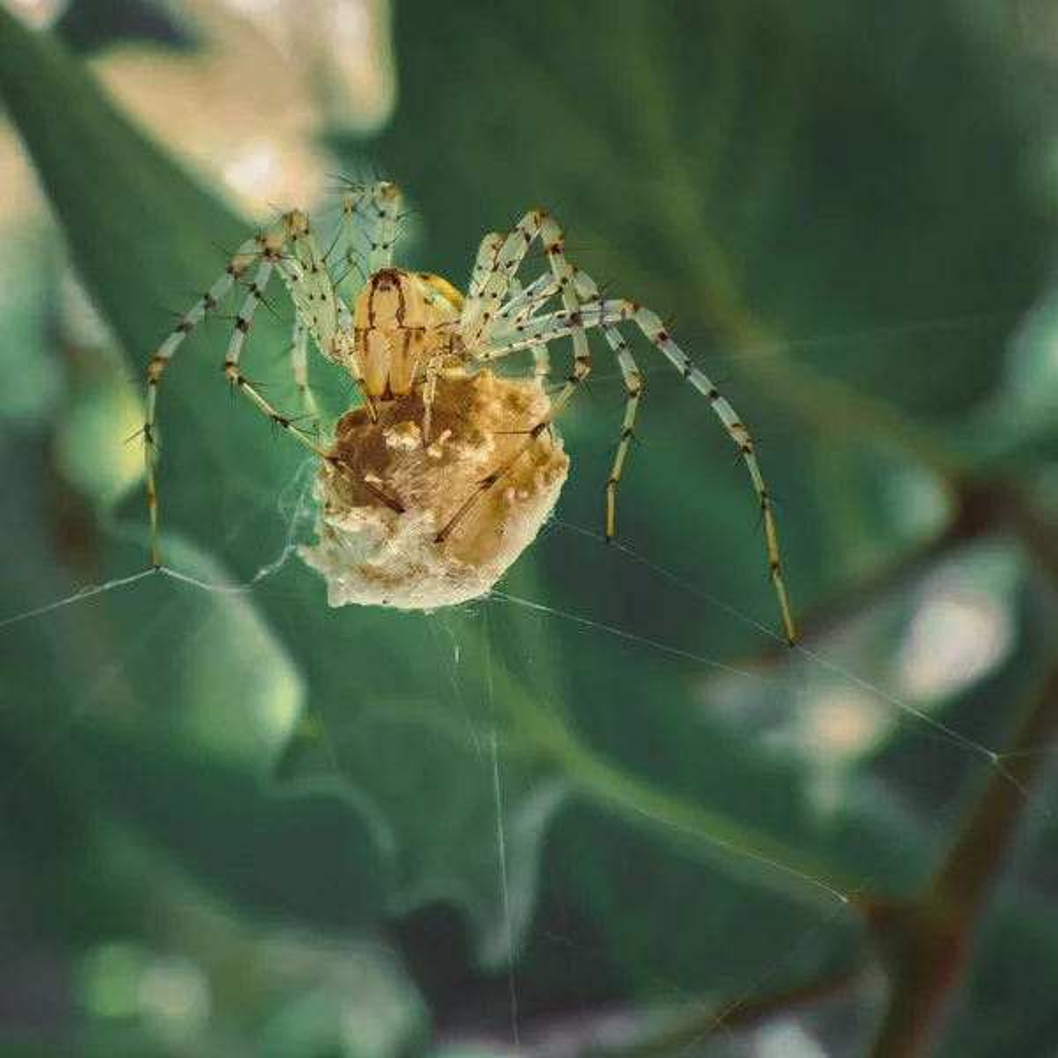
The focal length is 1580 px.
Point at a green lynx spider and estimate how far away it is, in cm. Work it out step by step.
Position in the image: (436, 335)
Edges: (208, 293), (732, 409)
Span in the image = √((732 − 208)² + (409 − 293)²) = 537 px
Physical span ≈ 3.2 cm
Depth = focal length × physical span / span in the image = 1580 × 3.2 / 537 = 9.4 cm
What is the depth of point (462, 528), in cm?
8.1
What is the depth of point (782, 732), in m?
0.114
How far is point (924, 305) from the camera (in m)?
0.105
